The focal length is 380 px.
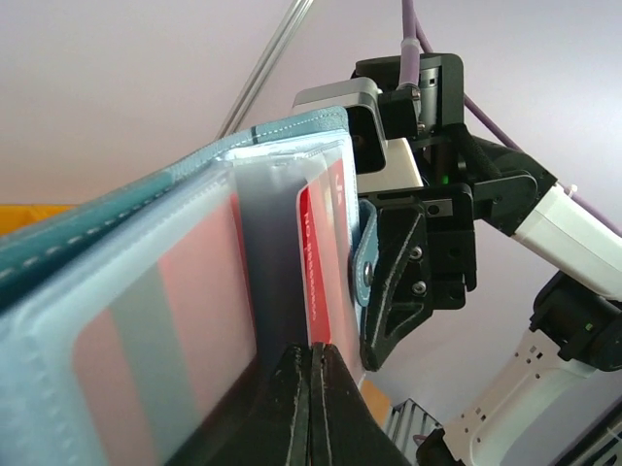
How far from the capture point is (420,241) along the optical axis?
0.607 feet

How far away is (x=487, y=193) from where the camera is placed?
0.880 feet

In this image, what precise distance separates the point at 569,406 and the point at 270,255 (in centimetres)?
86.5

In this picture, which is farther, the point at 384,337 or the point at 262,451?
the point at 384,337

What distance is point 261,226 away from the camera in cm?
10.2

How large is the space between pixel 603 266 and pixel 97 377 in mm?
416

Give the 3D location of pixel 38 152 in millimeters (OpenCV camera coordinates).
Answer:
(-438, -126, 612)

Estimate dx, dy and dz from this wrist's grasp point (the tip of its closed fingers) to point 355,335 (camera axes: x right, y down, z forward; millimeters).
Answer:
(17, 5, 45)

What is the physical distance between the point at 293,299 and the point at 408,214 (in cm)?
10.2

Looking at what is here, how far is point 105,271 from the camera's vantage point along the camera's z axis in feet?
0.21

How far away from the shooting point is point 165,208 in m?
0.08

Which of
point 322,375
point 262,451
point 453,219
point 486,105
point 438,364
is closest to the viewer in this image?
point 262,451

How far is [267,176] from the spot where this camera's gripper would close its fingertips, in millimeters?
50

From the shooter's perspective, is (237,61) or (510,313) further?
(237,61)

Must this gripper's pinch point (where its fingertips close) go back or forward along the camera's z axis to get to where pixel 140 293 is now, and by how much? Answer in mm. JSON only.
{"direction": "back", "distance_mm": 25}

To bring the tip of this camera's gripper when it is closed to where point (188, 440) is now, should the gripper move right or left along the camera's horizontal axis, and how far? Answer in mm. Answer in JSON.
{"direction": "left", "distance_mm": 26}

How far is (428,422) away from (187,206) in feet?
2.86

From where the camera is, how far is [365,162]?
0.619 feet

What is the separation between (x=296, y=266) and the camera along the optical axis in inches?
4.01

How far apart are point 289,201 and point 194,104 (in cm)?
80.1

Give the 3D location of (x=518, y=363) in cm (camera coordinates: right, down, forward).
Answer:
(25.2, 16.0, 45.1)

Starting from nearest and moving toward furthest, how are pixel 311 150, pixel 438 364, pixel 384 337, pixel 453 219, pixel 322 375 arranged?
pixel 322 375 < pixel 311 150 < pixel 384 337 < pixel 453 219 < pixel 438 364

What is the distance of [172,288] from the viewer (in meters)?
0.08

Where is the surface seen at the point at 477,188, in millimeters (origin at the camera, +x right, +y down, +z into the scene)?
(119, -29, 265)

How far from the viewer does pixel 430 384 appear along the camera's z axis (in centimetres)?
81.9

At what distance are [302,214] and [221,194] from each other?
0.84 inches

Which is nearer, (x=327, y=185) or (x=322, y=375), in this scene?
(x=322, y=375)
